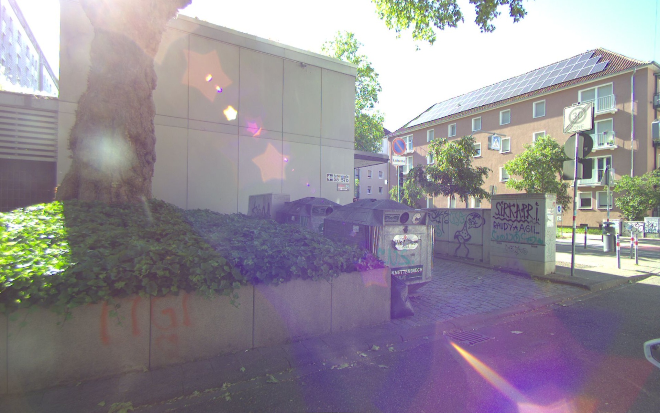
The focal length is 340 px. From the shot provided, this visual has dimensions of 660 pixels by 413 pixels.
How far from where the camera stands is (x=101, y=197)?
19.4 ft

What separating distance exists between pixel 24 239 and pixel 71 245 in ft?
1.54

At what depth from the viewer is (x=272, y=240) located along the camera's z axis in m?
4.13

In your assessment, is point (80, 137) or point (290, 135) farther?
point (290, 135)

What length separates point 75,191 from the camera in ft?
19.7

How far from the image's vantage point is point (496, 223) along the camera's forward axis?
29.5 ft

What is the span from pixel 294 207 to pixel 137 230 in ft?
12.5

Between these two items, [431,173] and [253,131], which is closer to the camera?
[253,131]

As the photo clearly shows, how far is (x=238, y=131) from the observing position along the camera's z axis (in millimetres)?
11954

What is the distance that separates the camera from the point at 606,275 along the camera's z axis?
770 cm

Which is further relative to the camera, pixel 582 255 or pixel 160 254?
pixel 582 255

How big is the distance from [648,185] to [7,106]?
1452 inches

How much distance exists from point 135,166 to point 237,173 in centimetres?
565

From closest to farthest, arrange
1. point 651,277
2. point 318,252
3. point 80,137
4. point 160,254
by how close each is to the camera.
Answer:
point 160,254 < point 318,252 < point 80,137 < point 651,277

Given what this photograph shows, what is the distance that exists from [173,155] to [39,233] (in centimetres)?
767

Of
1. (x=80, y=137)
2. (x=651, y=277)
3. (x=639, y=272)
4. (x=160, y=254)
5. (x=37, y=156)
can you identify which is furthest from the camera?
(x=37, y=156)

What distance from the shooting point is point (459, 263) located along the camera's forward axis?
9.36 metres

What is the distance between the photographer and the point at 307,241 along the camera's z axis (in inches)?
179

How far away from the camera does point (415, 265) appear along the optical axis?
5730mm

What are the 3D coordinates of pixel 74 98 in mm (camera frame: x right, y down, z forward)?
(-4592, -1883, 6015)

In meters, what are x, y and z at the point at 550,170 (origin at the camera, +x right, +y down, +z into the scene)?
(14.59, -2.51, 22.69)

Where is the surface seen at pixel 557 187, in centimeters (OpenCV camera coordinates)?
(1827, -169, 2747)

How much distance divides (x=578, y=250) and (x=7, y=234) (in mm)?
15158
